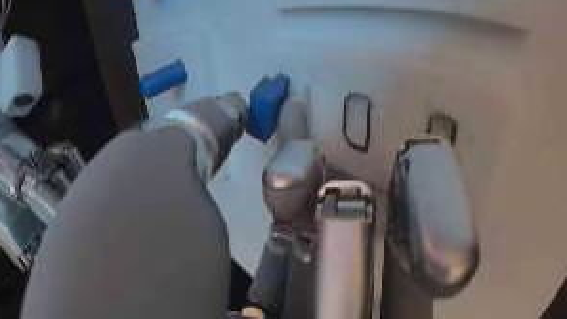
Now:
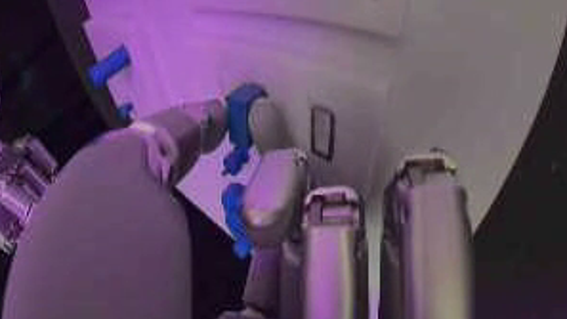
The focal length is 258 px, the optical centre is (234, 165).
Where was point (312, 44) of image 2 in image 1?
[436, 45]
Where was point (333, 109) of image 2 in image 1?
[454, 119]
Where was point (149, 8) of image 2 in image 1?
[222, 17]
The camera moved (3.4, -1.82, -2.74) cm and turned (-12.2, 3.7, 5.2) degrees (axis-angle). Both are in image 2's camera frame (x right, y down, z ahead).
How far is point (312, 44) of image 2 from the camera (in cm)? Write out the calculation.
Match in image 1: (436, 45)
Lens distortion: too large to triangulate
Depth ≈ 9.4 cm
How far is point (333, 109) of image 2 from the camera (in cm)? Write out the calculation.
Match in image 1: (454, 119)
Lens distortion: too large to triangulate
Depth ≈ 10.2 cm
